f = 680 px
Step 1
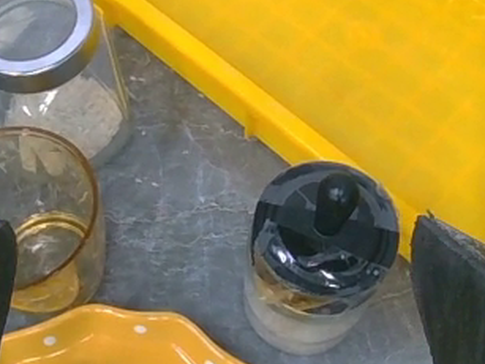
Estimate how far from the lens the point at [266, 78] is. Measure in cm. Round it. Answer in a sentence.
The camera is 45 cm from the point at [266, 78].

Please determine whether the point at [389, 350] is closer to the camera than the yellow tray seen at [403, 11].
yes

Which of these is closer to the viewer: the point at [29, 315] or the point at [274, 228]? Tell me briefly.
Going with the point at [274, 228].

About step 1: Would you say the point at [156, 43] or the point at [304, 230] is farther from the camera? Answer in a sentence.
That's the point at [156, 43].

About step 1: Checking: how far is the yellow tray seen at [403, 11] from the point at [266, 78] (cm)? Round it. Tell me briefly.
Around 11 cm, point to point.

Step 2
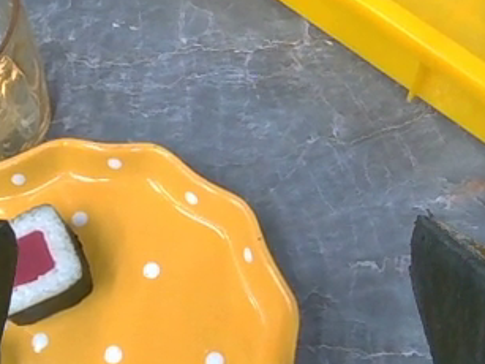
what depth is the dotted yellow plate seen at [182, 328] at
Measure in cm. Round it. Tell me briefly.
31 cm.

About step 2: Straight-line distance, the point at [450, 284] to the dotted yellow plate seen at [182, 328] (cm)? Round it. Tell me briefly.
Just about 20 cm.

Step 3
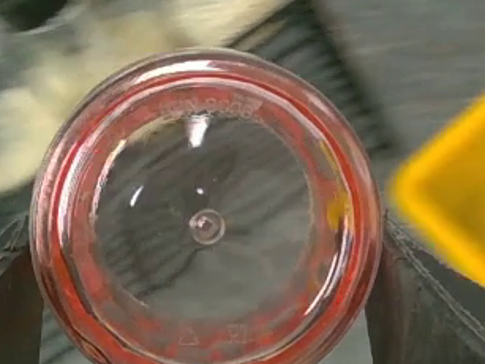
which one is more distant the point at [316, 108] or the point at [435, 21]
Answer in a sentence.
The point at [435, 21] is the more distant one.

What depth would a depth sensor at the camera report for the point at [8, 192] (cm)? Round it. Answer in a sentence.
The depth is 37 cm.

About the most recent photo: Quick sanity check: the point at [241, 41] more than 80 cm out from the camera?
no

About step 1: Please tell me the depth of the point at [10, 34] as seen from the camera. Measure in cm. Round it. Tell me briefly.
About 34 cm from the camera.

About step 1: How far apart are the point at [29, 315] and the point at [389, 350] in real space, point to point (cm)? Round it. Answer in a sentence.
That's roughly 20 cm.

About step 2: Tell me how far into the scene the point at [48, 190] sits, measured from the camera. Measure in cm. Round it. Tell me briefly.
Roughly 33 cm.

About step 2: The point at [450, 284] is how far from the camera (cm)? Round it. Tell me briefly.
About 13 cm from the camera.

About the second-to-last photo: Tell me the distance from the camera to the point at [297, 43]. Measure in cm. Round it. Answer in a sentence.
I'd estimate 37 cm.

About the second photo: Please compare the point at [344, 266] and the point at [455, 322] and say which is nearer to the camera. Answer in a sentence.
The point at [455, 322] is in front.

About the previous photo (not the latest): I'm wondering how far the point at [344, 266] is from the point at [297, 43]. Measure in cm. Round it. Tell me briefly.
Just about 13 cm.

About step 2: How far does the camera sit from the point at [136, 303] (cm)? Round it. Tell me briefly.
About 31 cm from the camera.

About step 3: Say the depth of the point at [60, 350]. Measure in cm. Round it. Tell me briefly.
Around 51 cm.

